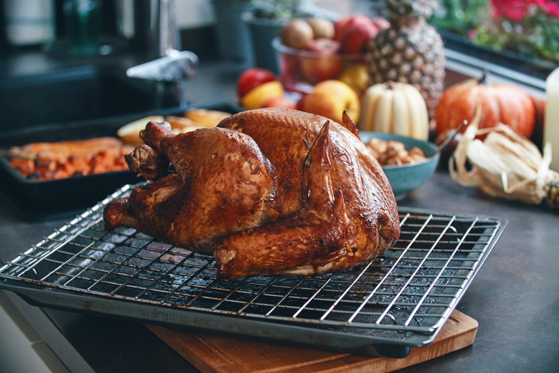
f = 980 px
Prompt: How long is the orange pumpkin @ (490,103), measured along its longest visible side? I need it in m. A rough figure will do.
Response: 0.17 m

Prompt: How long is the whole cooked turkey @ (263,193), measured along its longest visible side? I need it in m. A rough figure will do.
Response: 0.36 m

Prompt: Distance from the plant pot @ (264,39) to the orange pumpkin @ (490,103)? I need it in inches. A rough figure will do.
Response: 25 in

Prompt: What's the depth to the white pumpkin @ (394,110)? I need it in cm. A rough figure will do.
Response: 169 cm

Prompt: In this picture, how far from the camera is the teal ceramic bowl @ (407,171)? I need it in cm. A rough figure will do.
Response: 150 cm

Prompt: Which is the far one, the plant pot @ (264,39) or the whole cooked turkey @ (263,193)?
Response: The plant pot

